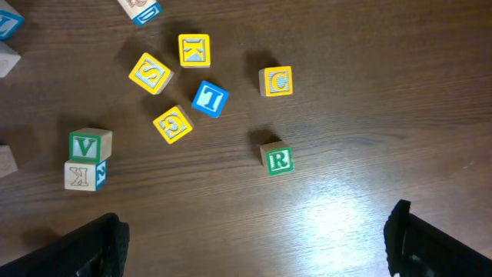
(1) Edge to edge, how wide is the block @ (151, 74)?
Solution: 34mm
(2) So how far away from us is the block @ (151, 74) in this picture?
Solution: 251mm
